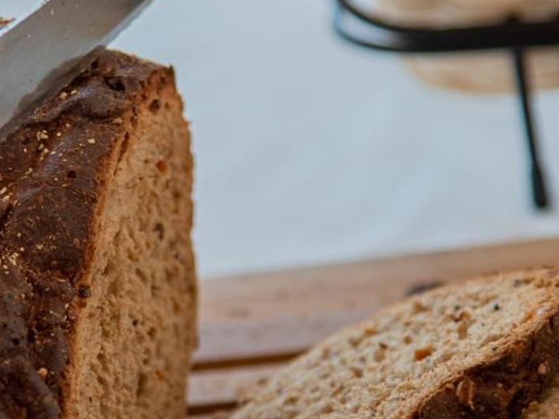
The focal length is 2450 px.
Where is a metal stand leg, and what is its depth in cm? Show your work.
Pixel: (530, 131)
Edge pixels: (518, 50), (543, 207)
Size in pixels = √((543 - 518)² + (207 - 50)²) = 159 px
True size ≈ 4.8 cm
Depth = focal length × true size / size in pixels = 2450 × 4.8 / 159 = 74.0 cm
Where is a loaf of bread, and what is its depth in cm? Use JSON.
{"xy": [50, 343], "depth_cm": 50.3}
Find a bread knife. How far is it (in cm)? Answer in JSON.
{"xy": [47, 37], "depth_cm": 50.6}
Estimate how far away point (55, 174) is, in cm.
52.0
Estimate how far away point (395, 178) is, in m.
0.803
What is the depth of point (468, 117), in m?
0.843
